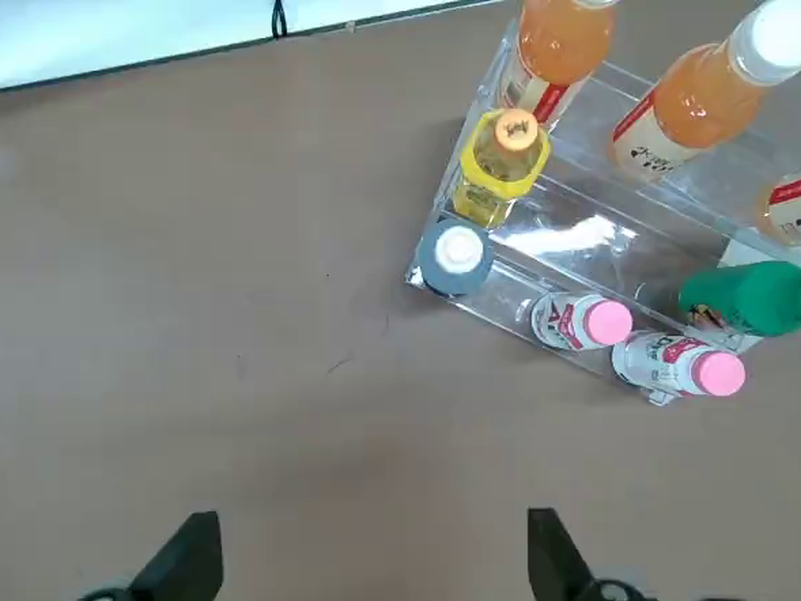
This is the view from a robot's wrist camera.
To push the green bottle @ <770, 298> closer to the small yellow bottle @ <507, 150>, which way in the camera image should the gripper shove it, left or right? left
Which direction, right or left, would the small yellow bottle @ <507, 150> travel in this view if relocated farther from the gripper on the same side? right
